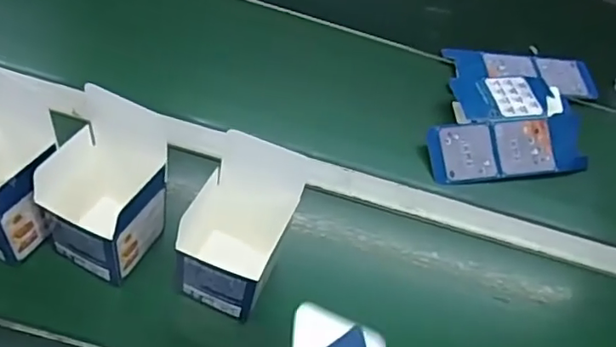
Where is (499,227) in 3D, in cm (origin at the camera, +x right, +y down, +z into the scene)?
(23.1, 6.5, 68.1)

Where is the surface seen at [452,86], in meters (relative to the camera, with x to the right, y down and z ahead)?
(0.200, -0.121, 0.780)

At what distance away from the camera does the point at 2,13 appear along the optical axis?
73.2 cm

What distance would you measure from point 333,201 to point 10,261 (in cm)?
34.2

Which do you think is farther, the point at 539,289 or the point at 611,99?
the point at 611,99

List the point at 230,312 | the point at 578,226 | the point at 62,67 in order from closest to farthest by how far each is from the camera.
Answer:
the point at 230,312, the point at 62,67, the point at 578,226

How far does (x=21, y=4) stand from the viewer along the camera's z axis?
2.398 ft

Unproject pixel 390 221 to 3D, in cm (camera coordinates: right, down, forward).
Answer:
(10.0, 5.8, 67.8)

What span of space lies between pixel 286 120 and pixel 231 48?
0.125 metres

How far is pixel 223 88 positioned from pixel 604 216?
0.791m

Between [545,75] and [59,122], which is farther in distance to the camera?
[545,75]

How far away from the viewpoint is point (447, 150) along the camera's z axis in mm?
723

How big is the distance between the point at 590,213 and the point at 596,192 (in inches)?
1.83

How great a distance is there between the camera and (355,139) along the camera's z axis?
2.535ft

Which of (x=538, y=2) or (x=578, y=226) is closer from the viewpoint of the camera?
(x=538, y=2)

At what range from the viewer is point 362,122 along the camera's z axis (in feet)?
2.508

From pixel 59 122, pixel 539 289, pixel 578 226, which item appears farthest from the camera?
pixel 578 226

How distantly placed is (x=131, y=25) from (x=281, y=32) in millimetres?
203

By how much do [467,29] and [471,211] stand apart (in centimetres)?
35.3

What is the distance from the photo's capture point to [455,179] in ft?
2.371

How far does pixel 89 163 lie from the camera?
1.811 ft

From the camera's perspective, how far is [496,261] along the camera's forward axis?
673 mm

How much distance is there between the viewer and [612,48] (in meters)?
0.892
